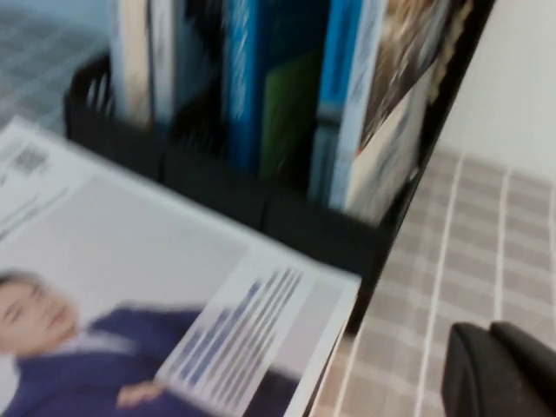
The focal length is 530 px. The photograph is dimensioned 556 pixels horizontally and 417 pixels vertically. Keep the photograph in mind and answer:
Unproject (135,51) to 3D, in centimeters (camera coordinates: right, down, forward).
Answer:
(-10.2, -12.3, 38.8)

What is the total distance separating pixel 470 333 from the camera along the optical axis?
10.8cm

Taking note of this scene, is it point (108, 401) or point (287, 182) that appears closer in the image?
point (108, 401)

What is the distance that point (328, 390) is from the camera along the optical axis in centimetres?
34.2

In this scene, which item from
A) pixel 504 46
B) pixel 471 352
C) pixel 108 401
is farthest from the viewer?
pixel 504 46

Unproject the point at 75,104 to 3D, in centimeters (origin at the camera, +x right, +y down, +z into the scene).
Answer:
(-14.0, -8.1, 37.1)

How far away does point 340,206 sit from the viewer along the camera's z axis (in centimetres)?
34.5

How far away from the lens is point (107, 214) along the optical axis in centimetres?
35.9

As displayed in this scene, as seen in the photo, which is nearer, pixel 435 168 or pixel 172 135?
pixel 172 135

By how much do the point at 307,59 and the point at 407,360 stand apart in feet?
0.780

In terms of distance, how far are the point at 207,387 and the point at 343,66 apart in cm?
19.8

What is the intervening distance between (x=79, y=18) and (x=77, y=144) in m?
0.331

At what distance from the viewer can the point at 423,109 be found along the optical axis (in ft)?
1.631

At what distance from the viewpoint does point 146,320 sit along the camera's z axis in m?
0.303

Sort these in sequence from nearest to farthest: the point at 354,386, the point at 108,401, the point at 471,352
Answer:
the point at 471,352 → the point at 108,401 → the point at 354,386

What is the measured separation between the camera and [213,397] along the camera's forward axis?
0.904 ft

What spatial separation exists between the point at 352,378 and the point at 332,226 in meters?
0.105

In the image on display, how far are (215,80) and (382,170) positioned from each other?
0.490ft

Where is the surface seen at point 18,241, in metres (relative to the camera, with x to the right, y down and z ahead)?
(-0.160, 0.013, 0.331)

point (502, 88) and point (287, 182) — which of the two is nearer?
point (287, 182)

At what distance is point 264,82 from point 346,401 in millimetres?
226

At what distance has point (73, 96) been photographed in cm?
37.1

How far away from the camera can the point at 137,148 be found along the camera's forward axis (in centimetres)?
36.7
